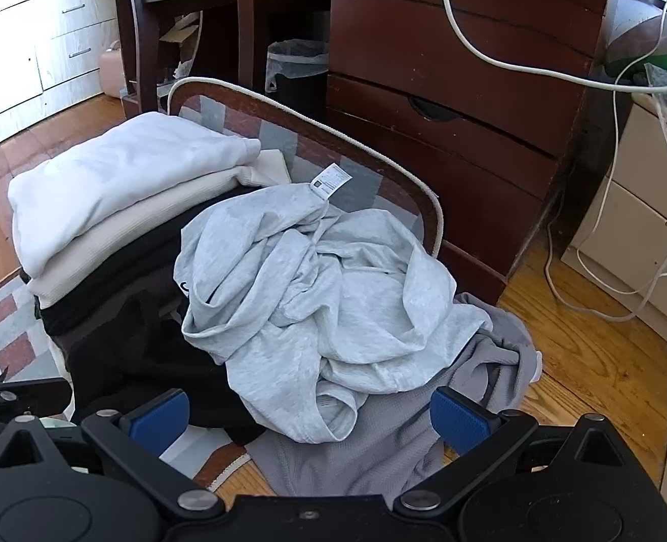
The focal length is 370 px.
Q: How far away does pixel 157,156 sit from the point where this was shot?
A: 415 mm
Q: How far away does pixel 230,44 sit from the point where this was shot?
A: 774 mm
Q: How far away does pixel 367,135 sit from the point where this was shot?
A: 509 mm
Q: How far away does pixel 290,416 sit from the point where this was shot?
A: 325 mm
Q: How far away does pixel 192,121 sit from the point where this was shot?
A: 550 mm
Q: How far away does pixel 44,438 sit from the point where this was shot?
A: 59 mm
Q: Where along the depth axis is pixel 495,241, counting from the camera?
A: 458 mm
